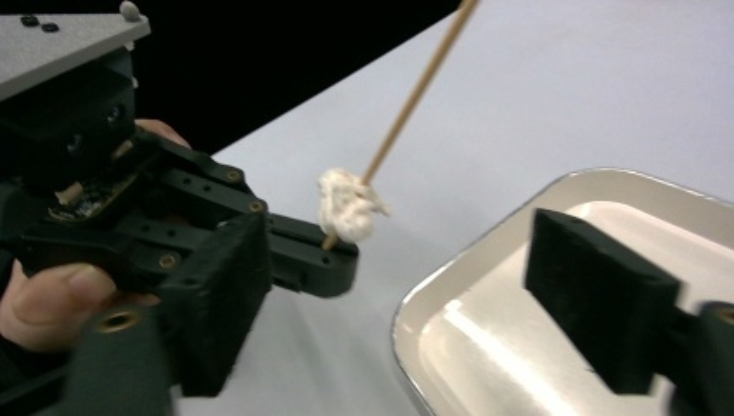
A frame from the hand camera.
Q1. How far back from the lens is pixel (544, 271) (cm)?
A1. approx. 9.1 cm

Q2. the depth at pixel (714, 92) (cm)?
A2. approx. 23.1 cm

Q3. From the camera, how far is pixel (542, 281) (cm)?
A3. approx. 9.2 cm

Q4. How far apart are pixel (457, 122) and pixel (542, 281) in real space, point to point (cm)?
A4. approx. 23.9 cm

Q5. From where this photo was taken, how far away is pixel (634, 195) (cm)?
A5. approx. 18.7 cm

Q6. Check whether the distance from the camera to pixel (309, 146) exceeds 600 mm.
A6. no

